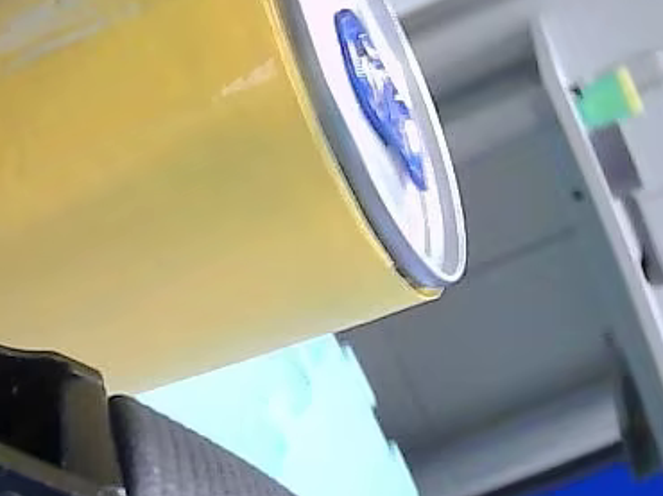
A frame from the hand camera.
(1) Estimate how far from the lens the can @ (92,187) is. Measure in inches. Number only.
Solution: 4.5
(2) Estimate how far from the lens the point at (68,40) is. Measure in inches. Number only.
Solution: 4.6
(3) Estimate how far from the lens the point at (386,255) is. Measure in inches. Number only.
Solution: 4.6
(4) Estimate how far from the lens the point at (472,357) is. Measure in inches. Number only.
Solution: 83.3
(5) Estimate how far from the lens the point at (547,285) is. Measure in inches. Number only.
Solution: 80.8
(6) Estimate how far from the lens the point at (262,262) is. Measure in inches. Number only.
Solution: 4.6
